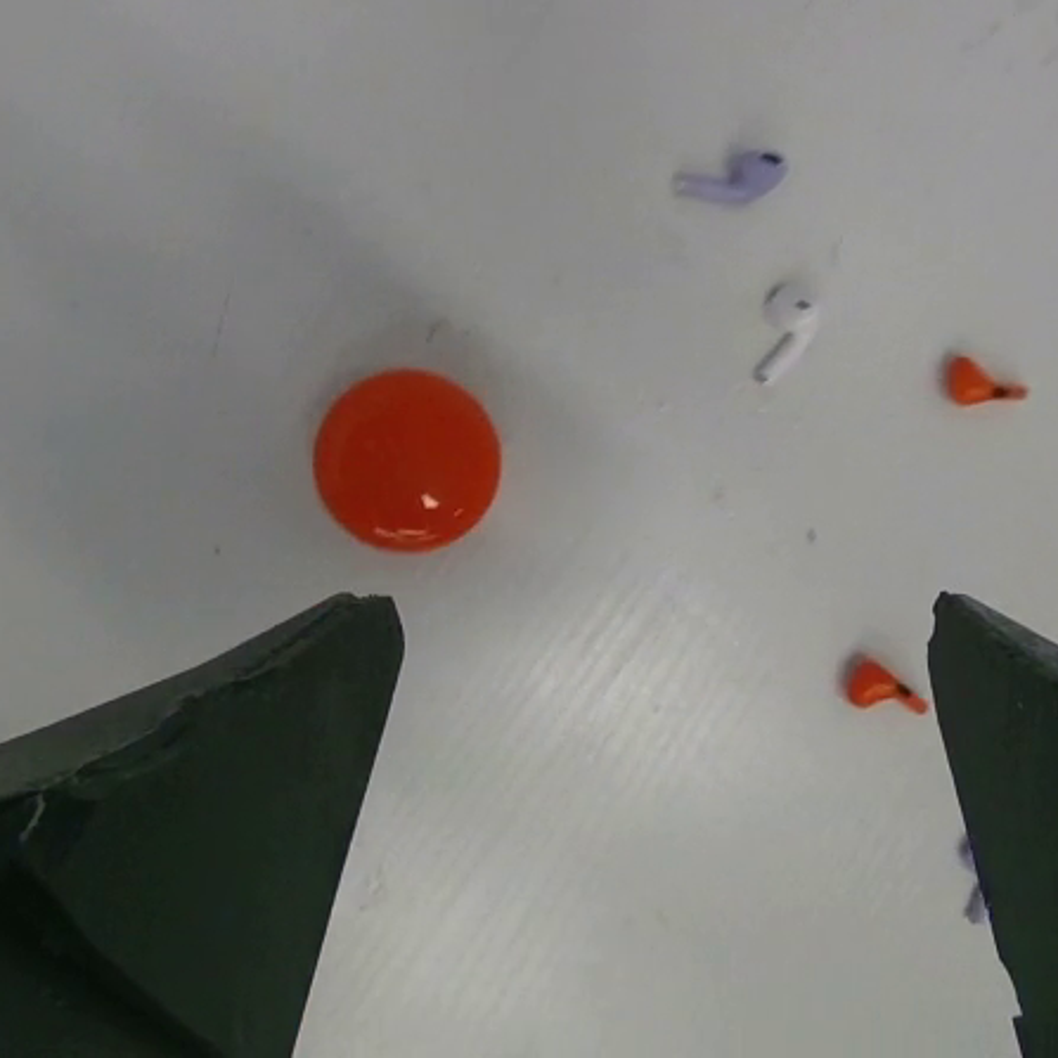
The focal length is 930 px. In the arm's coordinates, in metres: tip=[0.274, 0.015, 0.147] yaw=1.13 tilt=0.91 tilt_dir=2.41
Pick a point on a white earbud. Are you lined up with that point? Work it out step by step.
White earbud: at (791, 311)
Where the gripper would land if lowered straight down: (508, 551)
Gap right in the image: about 0.086 m
Gap up in the image: about 0.073 m
Image right, in the arm's axes = (cos(yaw), sin(yaw)) = (cos(1.13), sin(1.13)) = (0.427, 0.904)
Image up, in the arm's axes = (-sin(yaw), cos(yaw)) = (-0.904, 0.427)
Move = gap right * image right + gap up * image up = 0.086 * (0.427, 0.904) + 0.073 * (-0.904, 0.427) = (-0.029, 0.109) m
Target = tip + move = (0.274, 0.015) + (-0.029, 0.109) = (0.245, 0.124) m
Distance to move = sqrt((-0.029)^2 + 0.109^2) = 0.113 m
Lined up (within 0.02 m)? 0.113 >= 0.02, so no
